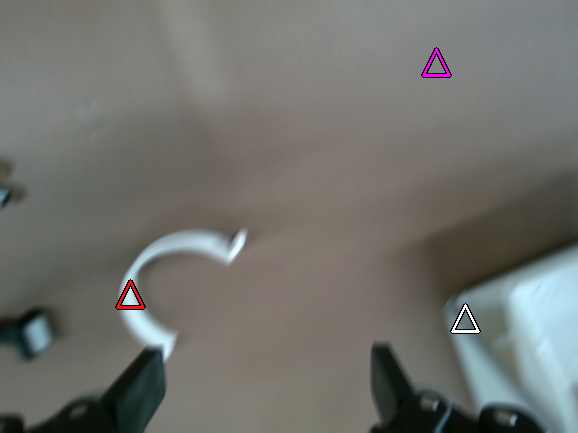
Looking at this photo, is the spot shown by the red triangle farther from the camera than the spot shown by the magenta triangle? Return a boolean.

True

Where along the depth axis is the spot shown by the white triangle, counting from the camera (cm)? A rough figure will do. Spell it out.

Forty-four centimetres

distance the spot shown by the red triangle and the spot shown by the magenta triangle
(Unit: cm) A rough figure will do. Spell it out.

Forty-two centimetres

